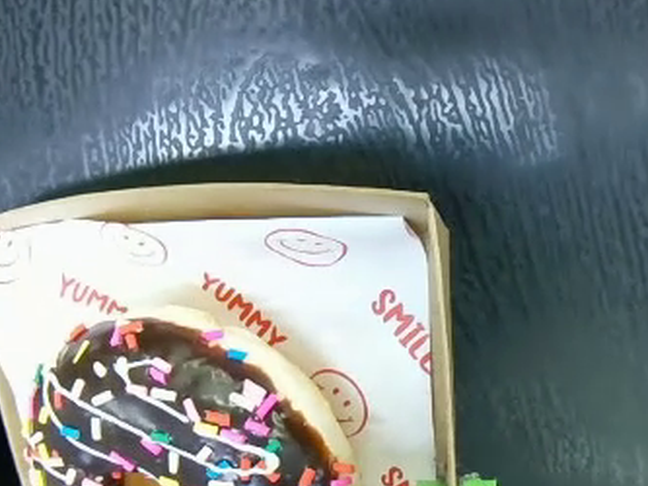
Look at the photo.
Query: Is the spot at (x=627, y=391) in excess of 120 mm from the lens?
Result: yes
Query: I want the depth gap: how far behind the spot at (x=279, y=261) is the spot at (x=623, y=413) in millimetres?
Result: 42 mm
Query: Depth to the spot at (x=193, y=14), please. Answer in millimetres.
Result: 180 mm
Query: Straight-line distance, the spot at (x=627, y=391) to the spot at (x=569, y=162) in millimetres?
Result: 72 mm
Query: How far is the spot at (x=569, y=162) from where the picture was taken in millimetres?
Result: 179 mm
Query: Estimate the true distance between the spot at (x=314, y=35) and the spot at (x=279, y=261). Answer in millimetres.
Result: 64 mm
